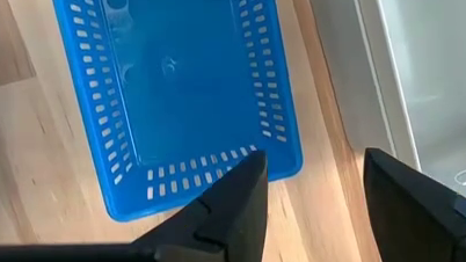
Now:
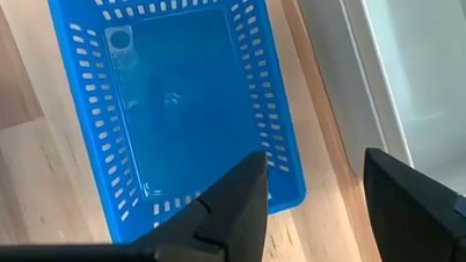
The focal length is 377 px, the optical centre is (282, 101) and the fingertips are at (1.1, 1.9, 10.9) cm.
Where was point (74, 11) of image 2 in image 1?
out of view
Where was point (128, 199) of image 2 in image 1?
[121, 164]
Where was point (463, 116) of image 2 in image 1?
[463, 95]
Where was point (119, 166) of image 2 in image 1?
[113, 129]
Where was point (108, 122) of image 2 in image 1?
[102, 84]
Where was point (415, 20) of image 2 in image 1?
out of view
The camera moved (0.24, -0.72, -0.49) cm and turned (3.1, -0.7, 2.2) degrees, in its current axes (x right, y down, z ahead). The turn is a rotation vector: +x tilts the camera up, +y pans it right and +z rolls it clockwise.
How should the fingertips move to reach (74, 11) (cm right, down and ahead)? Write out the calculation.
In image 1: out of view, so can't triangulate
Depth ≈ 20.5 cm
Right of the camera ≈ -11.5 cm
Down from the camera ≈ -5.0 cm
From the fingertips = (right, down, depth) - fingertips = (-11.5, -5.0, 20.5) - (1.1, 1.9, 10.9) = (-12.6, -6.9, 9.6) cm
Would the fingertips close on that exact spot? no
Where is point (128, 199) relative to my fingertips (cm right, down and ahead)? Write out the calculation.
In image 1: (121, 164)
Lens distortion: small
Corrected for the turn = (121, 164) rotated by (-3.1, 0.7, -2.2) degrees = (128, 191)
Parallax in y = 191 - 199 = -8 px, too small to triangulate
Depth ≈ 22.9 cm
Right of the camera ≈ -9.5 cm
Down from the camera ≈ 6.1 cm
From the fingertips = (right, down, depth) - fingertips = (-9.5, 6.1, 22.9) - (1.1, 1.9, 10.9) = (-10.6, 4.2, 12.0) cm
Would the fingertips close on that exact spot? no
